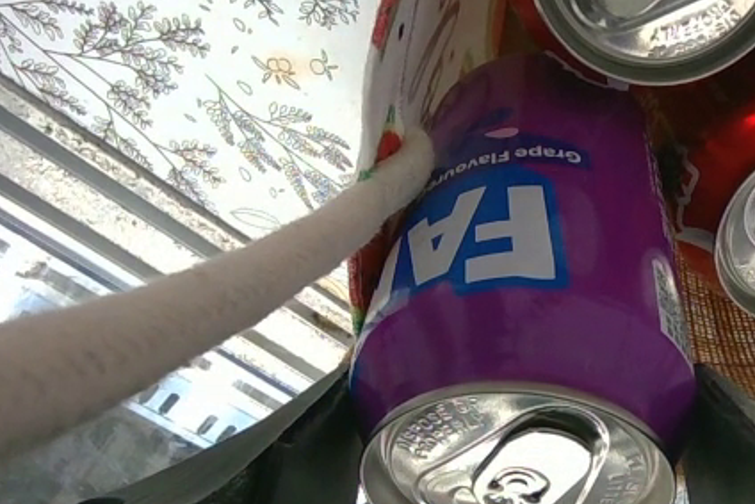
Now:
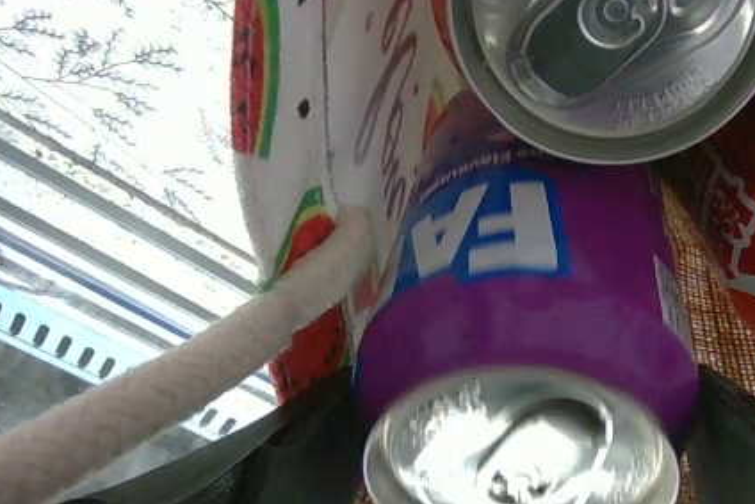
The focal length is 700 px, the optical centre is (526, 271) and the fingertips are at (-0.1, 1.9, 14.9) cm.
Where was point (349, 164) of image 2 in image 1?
[406, 99]
